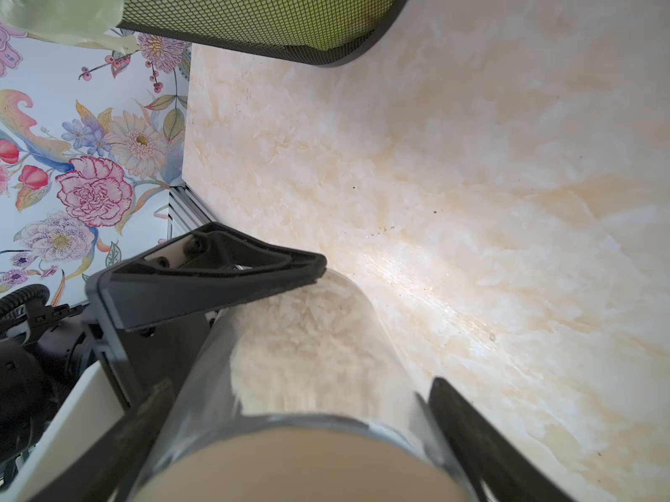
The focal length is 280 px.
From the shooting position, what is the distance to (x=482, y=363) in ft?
0.97

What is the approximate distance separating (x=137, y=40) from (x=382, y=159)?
50.3cm

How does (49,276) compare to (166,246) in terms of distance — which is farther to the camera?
(49,276)

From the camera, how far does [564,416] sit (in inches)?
10.46

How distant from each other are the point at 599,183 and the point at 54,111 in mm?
710

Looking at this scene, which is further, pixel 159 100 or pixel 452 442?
pixel 159 100

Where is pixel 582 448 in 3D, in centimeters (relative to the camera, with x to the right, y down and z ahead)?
(20.0, 15.0, 26.4)

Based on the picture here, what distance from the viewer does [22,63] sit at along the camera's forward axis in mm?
359

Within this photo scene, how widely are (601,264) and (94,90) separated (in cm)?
70.8

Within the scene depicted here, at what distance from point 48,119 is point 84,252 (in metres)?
0.28

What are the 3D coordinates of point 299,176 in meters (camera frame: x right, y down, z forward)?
(-0.051, -0.097, 0.382)

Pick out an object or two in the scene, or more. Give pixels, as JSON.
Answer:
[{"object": "green mesh bin", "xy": [277, 30]}]

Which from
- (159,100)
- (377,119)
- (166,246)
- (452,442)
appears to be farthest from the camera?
(159,100)

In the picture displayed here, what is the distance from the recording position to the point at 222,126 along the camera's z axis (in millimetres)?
462

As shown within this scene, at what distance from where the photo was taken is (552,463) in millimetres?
279

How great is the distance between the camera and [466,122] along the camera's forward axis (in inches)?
10.05

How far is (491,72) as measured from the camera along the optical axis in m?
0.24

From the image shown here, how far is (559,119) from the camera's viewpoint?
222 mm
